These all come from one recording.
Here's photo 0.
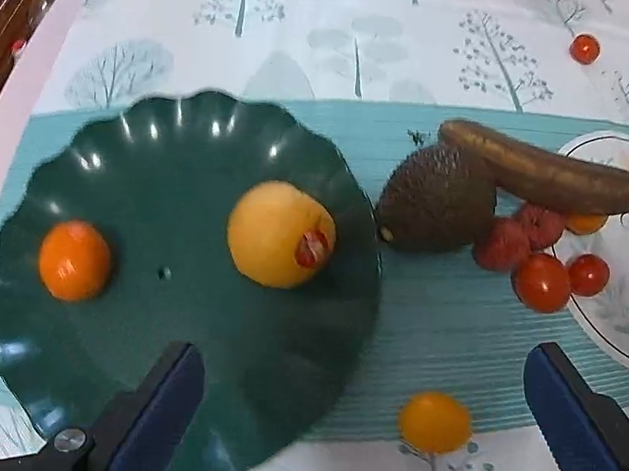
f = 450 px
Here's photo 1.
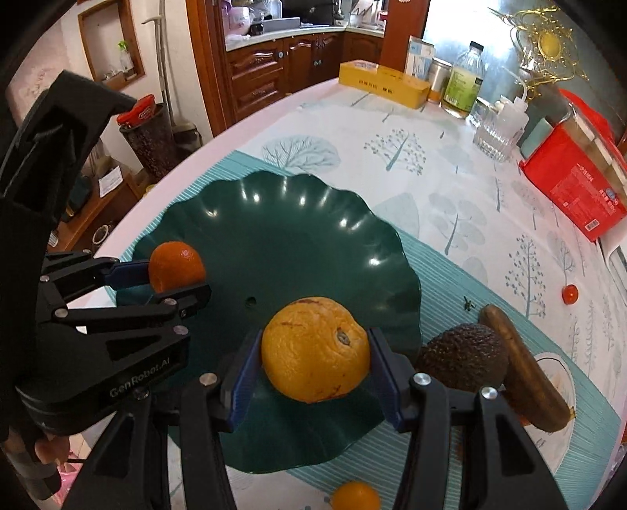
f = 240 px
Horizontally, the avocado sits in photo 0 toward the right.
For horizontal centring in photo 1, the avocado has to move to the left.
